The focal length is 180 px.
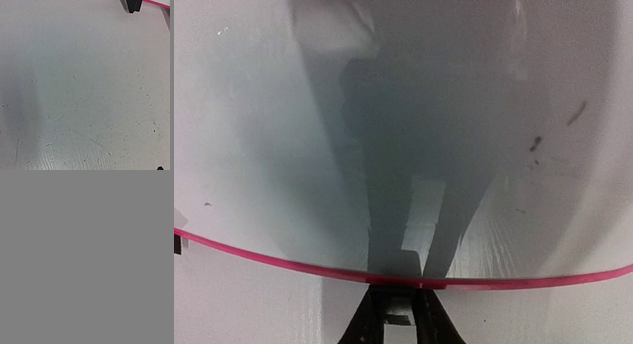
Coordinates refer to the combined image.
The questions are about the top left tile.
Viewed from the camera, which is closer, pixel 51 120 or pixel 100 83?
pixel 51 120

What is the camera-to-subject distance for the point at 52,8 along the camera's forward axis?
26.2 cm

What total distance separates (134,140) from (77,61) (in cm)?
15.0

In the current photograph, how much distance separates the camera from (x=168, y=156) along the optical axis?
299 millimetres

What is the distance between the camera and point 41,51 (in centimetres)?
24.0

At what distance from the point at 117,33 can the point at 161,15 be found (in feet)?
0.53

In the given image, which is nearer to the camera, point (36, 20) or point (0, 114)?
point (0, 114)

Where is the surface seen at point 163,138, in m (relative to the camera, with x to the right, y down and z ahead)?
(0.141, 0.094, 0.301)

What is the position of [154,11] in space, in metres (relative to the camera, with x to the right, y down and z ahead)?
(0.157, -0.164, 0.373)

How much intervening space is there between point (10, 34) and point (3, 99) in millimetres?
88

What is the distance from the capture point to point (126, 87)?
0.29m

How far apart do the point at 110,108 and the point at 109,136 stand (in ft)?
0.13

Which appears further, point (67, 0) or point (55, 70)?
point (67, 0)

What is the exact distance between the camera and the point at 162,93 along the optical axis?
0.32 metres

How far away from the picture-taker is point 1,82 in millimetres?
209

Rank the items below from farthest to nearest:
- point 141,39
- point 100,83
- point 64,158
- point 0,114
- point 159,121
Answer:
1. point 141,39
2. point 159,121
3. point 100,83
4. point 64,158
5. point 0,114

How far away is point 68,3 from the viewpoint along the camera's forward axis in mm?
277

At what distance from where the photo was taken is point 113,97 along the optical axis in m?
0.27

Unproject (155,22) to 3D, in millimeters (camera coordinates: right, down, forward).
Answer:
(151, -136, 363)

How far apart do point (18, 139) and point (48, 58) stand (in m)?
0.11

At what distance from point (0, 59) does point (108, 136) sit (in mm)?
179

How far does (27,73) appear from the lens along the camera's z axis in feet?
0.74

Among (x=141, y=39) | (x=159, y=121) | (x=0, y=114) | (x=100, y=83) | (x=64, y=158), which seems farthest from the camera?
(x=141, y=39)
